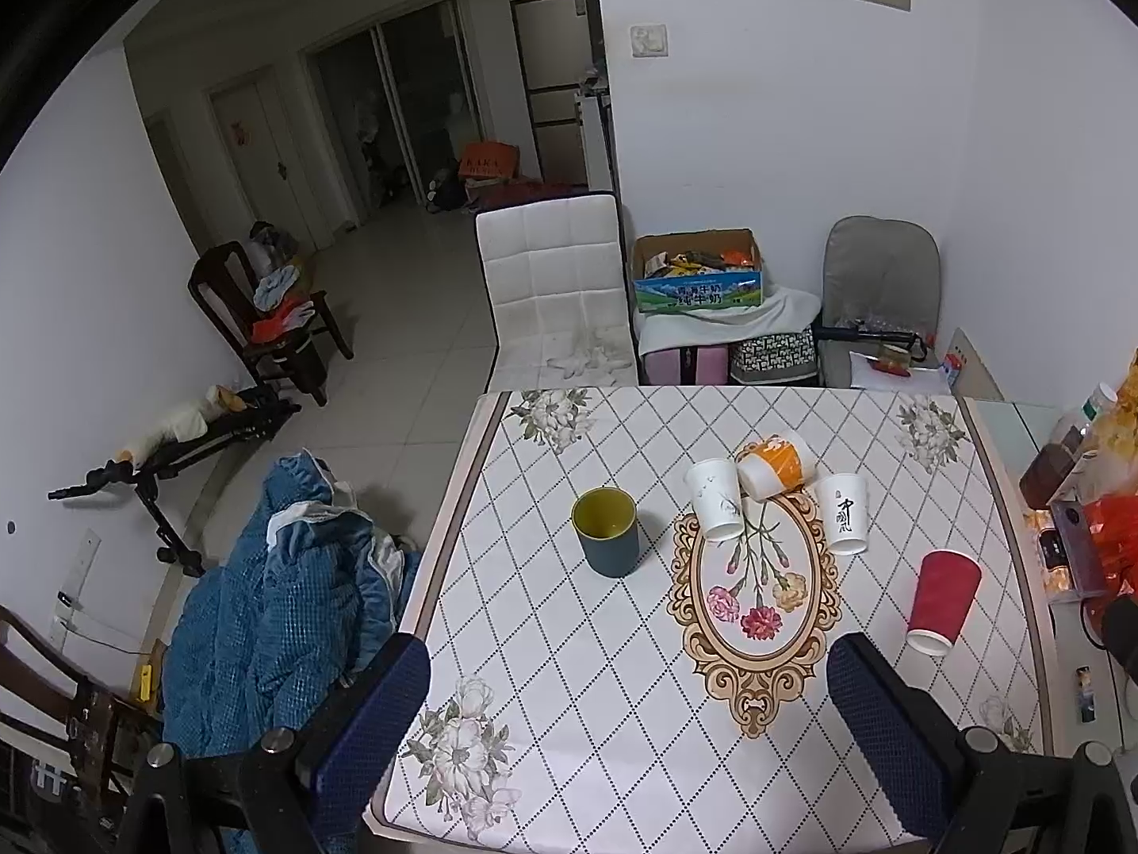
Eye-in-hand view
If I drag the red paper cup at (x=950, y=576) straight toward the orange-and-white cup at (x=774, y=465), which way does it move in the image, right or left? Left.
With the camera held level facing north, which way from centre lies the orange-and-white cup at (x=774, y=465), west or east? East.
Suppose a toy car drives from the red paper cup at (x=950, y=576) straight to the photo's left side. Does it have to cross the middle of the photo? Yes.
